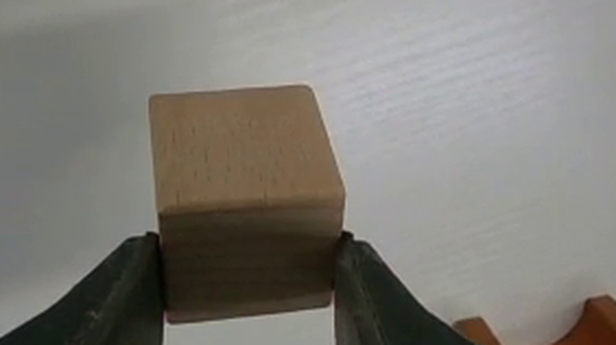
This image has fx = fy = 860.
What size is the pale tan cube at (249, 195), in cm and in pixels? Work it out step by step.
Actual size ~ 4.0 cm
Edges: (241, 90), (259, 314)
Apparent size = sqrt((259 - 241)**2 + (314 - 90)**2) = 225 px
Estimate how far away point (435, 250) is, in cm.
28.0
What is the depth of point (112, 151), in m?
0.24
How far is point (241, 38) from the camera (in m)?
0.23
